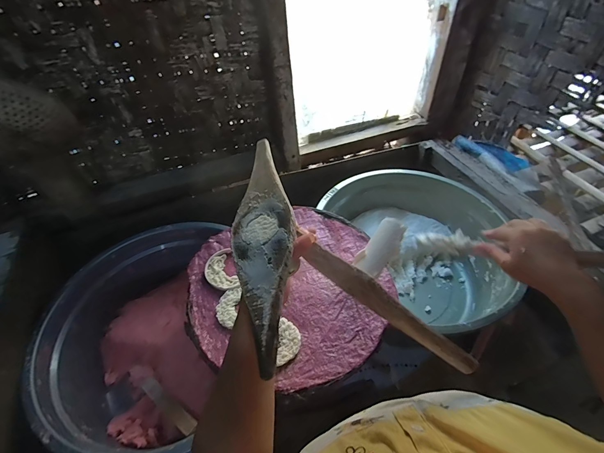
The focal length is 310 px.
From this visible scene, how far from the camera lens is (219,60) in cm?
71.1

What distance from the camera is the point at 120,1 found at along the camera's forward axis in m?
0.59

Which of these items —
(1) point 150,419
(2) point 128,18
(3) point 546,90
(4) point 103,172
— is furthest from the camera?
(4) point 103,172

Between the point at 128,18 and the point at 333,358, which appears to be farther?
the point at 128,18

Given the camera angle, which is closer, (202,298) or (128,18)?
(202,298)

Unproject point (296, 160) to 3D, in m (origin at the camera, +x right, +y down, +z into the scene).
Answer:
(-0.016, -0.178, 0.832)

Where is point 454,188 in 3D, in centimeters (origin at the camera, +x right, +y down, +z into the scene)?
(35.8, -9.0, 72.5)

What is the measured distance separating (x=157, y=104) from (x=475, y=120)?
0.87 m

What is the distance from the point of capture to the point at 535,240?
390mm

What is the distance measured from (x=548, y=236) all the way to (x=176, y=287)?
679mm

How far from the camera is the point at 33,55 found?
0.59m

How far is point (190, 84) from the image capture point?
0.73 metres

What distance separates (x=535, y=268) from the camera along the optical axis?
1.248ft

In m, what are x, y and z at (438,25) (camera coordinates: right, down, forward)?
(0.351, -0.517, 0.795)

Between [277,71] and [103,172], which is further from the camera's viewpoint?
[103,172]

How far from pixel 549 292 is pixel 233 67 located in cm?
73.9

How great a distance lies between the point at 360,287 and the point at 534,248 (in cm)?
23.0

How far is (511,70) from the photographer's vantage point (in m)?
0.76

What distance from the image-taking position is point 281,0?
23.00 inches

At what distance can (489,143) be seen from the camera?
2.889ft

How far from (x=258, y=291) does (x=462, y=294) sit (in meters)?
0.62

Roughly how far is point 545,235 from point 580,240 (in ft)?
1.43

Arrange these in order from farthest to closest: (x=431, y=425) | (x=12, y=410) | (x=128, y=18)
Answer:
(x=128, y=18)
(x=12, y=410)
(x=431, y=425)
